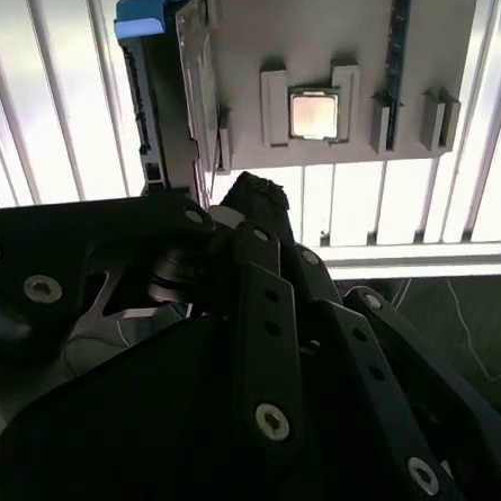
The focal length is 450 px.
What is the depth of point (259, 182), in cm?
15.6
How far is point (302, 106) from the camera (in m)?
0.308
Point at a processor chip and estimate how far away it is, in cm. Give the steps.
Location: (311, 113)
Edge pixels: (312, 139), (314, 89)
Apparent size = √((314 − 312)² + (139 − 89)²) = 50 px
Actual size ≈ 3.5 cm
Depth = focal length × actual size / apparent size = 450 × 3.5 / 50 = 31.5 cm
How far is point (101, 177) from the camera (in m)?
0.361
